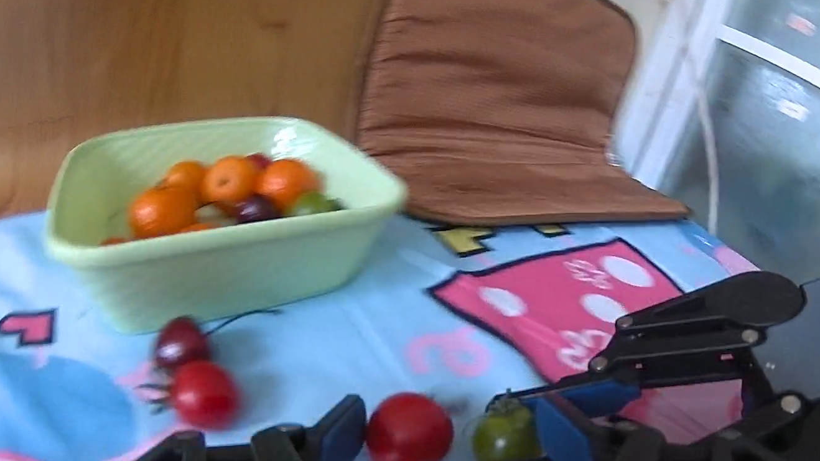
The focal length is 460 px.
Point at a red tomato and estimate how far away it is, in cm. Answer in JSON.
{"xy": [409, 434], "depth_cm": 14.2}
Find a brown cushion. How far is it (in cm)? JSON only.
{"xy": [496, 72], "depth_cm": 42.7}
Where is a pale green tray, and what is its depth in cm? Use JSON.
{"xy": [236, 269], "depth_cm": 17.6}
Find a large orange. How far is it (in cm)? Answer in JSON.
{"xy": [288, 178], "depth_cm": 25.7}
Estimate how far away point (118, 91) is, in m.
0.256
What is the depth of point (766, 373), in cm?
13.6
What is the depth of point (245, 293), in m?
0.191
